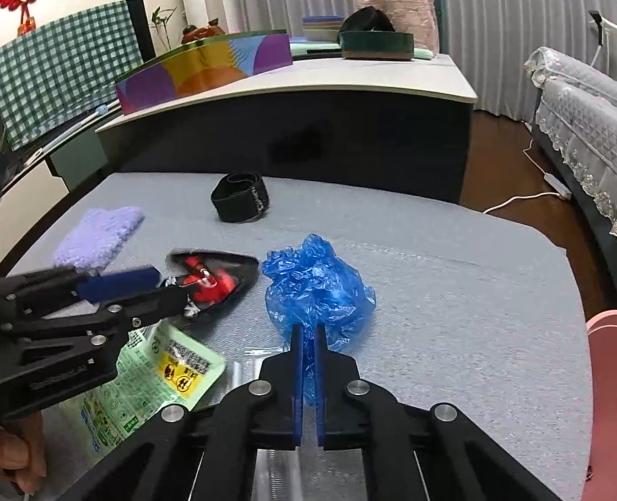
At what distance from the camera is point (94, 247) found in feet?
0.78

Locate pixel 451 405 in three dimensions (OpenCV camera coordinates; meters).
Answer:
(0.042, 0.044, 0.065)

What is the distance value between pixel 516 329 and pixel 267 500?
0.541 feet

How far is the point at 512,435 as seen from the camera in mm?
88

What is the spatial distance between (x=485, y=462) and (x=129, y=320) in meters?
0.15

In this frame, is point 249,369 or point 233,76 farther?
point 233,76

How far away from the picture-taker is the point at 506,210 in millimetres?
701

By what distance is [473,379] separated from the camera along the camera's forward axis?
11.7cm

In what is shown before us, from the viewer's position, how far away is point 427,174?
0.724 ft

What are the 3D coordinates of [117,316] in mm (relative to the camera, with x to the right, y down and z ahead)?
(-87, 29, 103)

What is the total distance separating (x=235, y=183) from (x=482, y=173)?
978mm

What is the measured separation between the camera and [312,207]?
0.24 m

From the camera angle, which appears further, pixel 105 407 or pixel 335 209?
pixel 335 209

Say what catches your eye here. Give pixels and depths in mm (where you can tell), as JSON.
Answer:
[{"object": "clear plastic sleeve", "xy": [280, 477]}, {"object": "dark cabinet", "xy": [307, 116], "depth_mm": 233}, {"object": "crumpled blue plastic bag", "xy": [317, 285], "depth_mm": 140}, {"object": "colourful box", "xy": [207, 68], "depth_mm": 287}]

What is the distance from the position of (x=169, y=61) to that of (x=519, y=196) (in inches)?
40.13

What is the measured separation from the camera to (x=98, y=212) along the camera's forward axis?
11.43 inches

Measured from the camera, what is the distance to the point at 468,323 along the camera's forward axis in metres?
0.14

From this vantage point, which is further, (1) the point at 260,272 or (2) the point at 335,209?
(2) the point at 335,209
